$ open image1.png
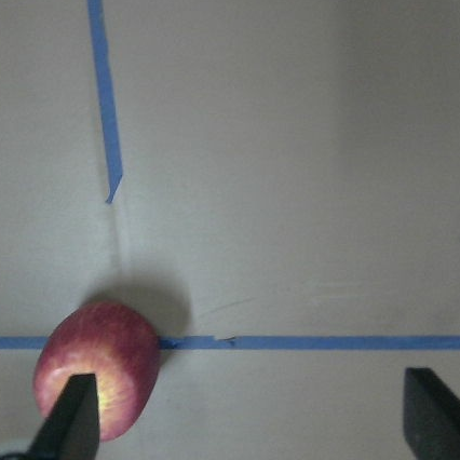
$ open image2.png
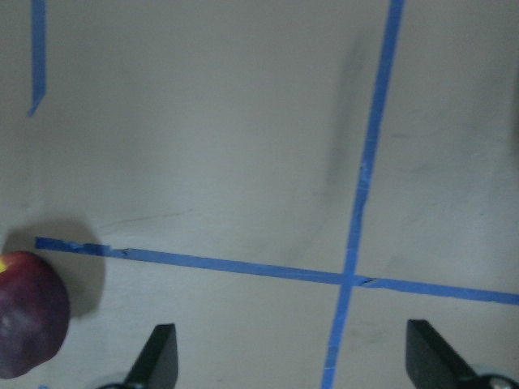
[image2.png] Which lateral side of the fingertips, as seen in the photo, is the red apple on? left
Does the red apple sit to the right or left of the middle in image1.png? left
